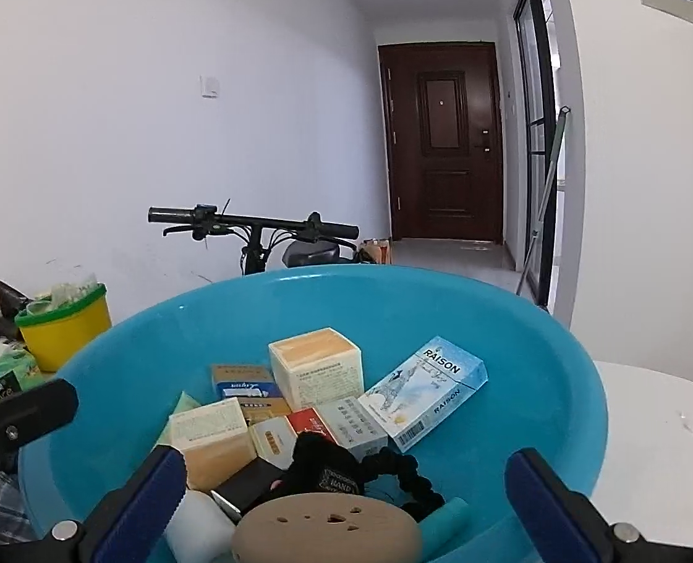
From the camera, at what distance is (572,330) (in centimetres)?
127.4

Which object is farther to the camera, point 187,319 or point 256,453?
point 187,319

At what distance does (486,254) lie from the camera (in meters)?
3.64

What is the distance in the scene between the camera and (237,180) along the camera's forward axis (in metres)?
1.40

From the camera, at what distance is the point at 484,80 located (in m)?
3.33

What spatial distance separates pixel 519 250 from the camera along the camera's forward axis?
3046mm

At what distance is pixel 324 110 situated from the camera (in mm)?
2199

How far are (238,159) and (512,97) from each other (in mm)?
2570

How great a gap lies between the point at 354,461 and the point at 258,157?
1.52m

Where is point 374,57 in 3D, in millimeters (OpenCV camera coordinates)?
(285, -2292, 3377)

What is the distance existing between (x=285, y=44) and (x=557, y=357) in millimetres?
1983

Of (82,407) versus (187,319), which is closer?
(82,407)

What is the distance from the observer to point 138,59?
0.84 meters

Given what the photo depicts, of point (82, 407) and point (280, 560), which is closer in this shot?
point (280, 560)

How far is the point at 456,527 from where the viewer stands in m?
0.17

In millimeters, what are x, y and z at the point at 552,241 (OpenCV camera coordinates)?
(1284, -287, 2131)

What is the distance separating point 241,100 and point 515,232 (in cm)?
263.9

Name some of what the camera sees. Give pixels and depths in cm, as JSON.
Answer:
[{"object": "black scrunchie", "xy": [400, 477], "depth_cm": 20.5}, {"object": "RAISON pack", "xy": [428, 393], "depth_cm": 25.8}, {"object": "blue plastic basin", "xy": [518, 359], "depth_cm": 23.5}]
